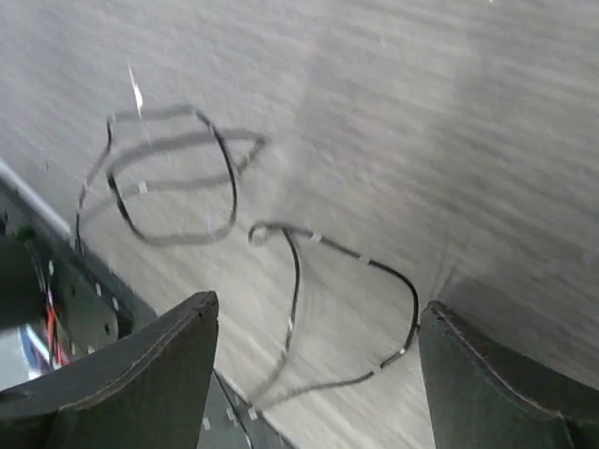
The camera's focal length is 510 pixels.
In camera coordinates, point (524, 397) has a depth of 8 cm.
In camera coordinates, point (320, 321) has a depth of 18 cm.
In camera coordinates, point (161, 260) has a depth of 25 cm.
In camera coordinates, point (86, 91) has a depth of 27 cm.
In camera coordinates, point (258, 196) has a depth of 19 cm.
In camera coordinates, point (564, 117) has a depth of 12 cm.
